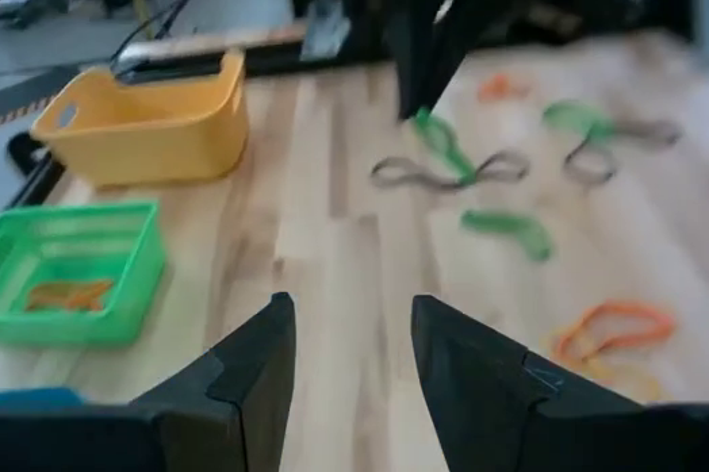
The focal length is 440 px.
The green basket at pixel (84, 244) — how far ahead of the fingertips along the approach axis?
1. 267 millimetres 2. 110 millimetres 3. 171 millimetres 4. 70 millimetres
1
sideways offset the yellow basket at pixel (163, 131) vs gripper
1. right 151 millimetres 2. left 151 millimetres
2
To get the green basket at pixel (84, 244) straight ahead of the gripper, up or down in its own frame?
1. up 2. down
2
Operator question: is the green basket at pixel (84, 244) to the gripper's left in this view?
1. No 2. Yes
2
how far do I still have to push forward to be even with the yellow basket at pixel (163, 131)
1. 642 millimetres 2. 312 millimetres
2
